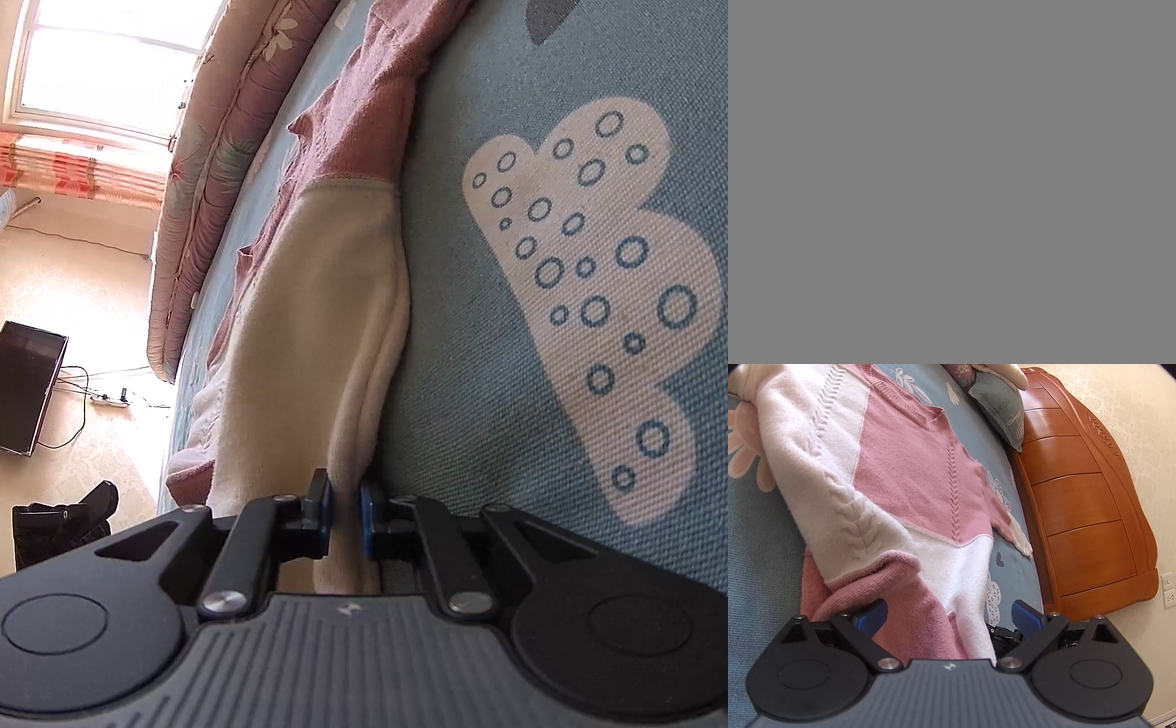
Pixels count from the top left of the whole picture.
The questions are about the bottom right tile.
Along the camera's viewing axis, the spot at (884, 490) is 19.1 cm out.
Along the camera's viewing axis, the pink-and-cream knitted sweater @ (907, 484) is 22.8 cm out.
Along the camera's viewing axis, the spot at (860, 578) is 11.0 cm out.
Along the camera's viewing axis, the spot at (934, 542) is 24.8 cm out.
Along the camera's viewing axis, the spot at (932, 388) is 39.7 cm out.
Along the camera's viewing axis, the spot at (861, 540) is 11.0 cm out.
